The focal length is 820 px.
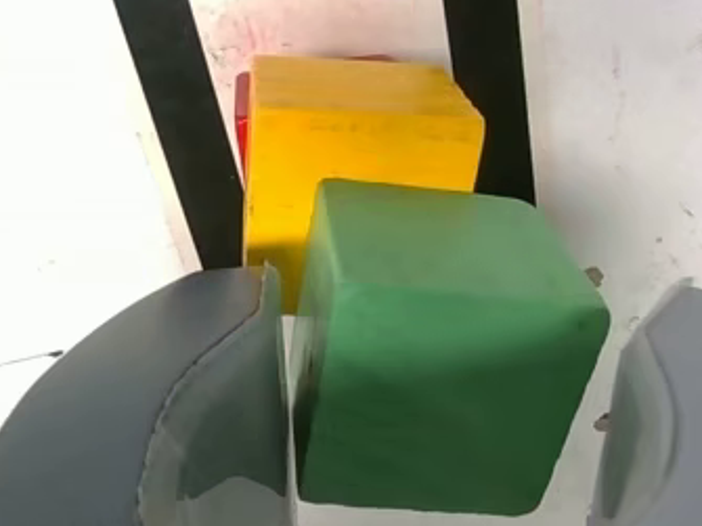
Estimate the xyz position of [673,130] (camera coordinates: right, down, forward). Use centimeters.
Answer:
(8.8, -3.5, 23.7)

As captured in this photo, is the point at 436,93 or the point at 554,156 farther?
the point at 554,156

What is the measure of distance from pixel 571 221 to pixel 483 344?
144mm

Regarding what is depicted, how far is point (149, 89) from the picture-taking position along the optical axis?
215 mm

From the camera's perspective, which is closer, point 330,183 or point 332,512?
point 330,183

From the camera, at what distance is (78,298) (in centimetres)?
23.8

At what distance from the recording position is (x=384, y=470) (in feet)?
0.382

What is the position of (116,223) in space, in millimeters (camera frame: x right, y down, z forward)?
(-66, -11, 229)

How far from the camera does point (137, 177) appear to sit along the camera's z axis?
22.4 cm

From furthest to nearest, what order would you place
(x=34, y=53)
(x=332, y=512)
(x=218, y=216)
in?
(x=332, y=512)
(x=218, y=216)
(x=34, y=53)

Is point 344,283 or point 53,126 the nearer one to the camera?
point 344,283

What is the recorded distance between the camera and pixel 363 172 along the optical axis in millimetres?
146

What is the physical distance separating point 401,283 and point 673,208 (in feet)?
0.539

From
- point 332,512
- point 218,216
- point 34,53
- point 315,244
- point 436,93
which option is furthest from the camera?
point 332,512

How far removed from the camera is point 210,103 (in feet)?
0.715

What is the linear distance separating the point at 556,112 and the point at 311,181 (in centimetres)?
10.8

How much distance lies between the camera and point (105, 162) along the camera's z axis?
22.1 cm

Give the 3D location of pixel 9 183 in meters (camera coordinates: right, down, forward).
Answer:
(-0.094, -0.022, 0.220)

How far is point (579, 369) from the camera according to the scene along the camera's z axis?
0.113 m

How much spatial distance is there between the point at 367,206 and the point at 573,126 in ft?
0.385

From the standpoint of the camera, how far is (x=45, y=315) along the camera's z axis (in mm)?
239

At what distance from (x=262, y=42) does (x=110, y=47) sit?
3.9 cm
